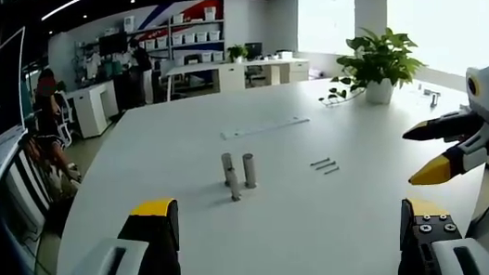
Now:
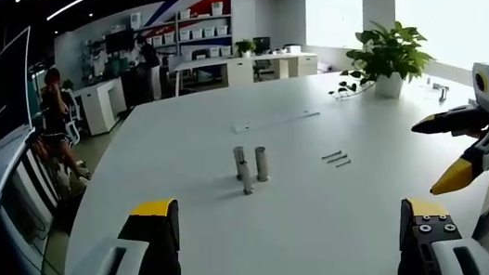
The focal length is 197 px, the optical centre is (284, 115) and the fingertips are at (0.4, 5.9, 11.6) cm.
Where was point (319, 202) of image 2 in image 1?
[307, 208]
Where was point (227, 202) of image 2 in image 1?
[216, 208]
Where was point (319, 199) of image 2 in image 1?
[307, 206]
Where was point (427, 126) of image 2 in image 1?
[419, 133]
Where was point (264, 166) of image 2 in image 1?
[252, 173]
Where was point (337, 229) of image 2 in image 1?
[326, 235]
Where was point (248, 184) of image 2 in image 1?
[236, 191]
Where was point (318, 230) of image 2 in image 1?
[307, 237]
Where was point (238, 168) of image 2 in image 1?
[226, 175]
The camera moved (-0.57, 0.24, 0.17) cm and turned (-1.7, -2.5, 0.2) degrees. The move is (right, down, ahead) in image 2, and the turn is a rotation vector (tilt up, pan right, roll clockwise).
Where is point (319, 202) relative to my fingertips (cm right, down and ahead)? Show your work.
In image 1: (307, 208)
Lens distortion: small
Corrected for the turn = (307, 208) rotated by (1.7, 2.5, -0.2) degrees = (316, 201)
Parallax in x = 316 − 319 = -3 px, too small to triangulate
Depth by eye ≈ 29.8 cm
Right of the camera ≈ 5.8 cm
Down from the camera ≈ 14.1 cm
From the fingertips = (right, down, depth) − fingertips = (5.8, 14.1, 29.8) − (0.4, 5.9, 11.6) = (5.4, 8.2, 18.2) cm
Would closing now pinch that exact spot? no
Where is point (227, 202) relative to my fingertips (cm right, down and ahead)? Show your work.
In image 1: (216, 208)
Lens distortion: too large to triangulate
Depth by eye ≈ 29.8 cm
Right of the camera ≈ -9.5 cm
Down from the camera ≈ 14.6 cm
From the fingertips = (right, down, depth) − fingertips = (-9.5, 14.6, 29.8) − (0.4, 5.9, 11.6) = (-9.9, 8.7, 18.2) cm
Would closing now pinch that exact spot? no
